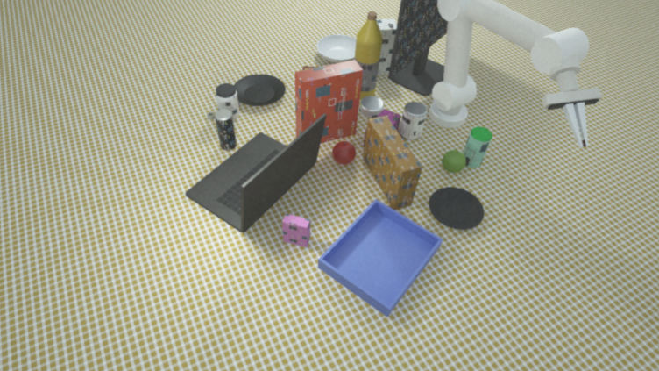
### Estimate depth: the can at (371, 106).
About 1.56 m

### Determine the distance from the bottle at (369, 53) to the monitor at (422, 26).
About 0.21 m

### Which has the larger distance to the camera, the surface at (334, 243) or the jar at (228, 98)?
The jar at (228, 98)

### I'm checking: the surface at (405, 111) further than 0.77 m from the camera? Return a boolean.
True

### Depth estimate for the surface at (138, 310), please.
About 1.07 m

